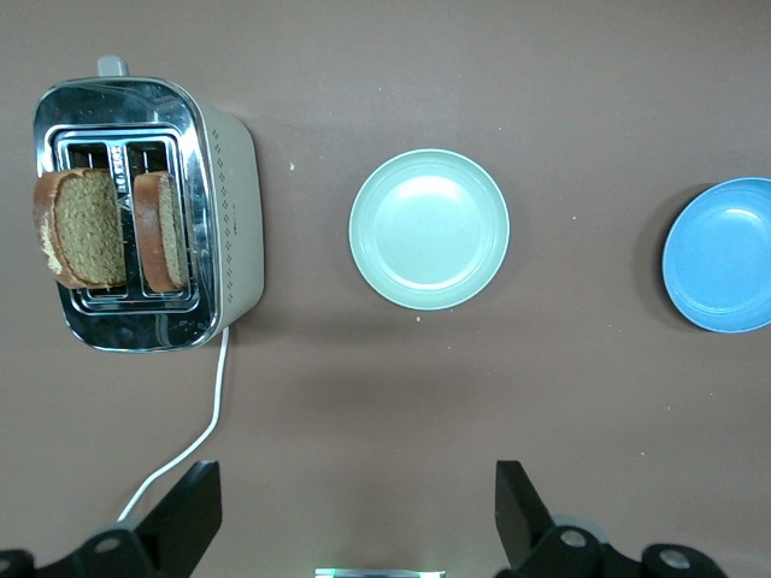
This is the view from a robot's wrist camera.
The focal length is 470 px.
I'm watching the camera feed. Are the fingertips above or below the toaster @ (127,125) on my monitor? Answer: In the photo, the fingertips are below the toaster @ (127,125).
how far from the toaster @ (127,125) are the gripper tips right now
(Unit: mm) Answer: Close to 384 mm.
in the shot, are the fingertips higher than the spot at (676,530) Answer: Yes.
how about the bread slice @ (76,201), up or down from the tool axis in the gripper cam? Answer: It's up.
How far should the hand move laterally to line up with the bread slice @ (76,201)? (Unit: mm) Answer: 258 mm left or so.
